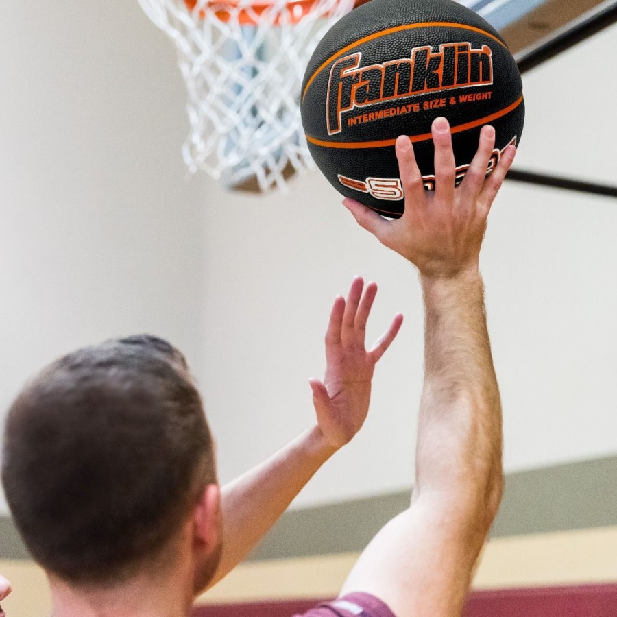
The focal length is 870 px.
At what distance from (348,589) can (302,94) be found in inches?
35.8

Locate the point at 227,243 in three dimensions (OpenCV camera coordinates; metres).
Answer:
(-0.51, -0.41, 5.50)

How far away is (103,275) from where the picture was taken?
5.29 metres

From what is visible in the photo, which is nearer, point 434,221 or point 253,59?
point 434,221

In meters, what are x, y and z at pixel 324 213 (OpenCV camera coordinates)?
(0.09, -0.52, 4.73)

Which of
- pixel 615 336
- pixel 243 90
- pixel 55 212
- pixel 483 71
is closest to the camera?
pixel 483 71

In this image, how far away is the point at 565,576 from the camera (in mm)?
3064

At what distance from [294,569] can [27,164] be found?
277 centimetres

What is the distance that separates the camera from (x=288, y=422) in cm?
477

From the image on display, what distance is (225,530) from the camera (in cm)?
158

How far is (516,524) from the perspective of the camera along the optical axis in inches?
132

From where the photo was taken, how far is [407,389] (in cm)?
402

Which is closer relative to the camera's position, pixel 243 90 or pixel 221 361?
pixel 243 90

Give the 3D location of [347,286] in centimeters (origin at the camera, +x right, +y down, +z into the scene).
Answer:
(20, -11, 447)

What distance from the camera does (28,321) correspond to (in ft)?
16.2

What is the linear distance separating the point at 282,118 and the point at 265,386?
1.87m

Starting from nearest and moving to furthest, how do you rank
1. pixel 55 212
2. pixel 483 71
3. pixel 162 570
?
pixel 162 570
pixel 483 71
pixel 55 212

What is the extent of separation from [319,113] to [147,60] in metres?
4.52

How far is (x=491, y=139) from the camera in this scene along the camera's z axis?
1239 mm

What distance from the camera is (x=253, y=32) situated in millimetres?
3553

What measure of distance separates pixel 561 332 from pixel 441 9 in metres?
2.09

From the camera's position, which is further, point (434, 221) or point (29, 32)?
point (29, 32)

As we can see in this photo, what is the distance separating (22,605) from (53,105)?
286 cm
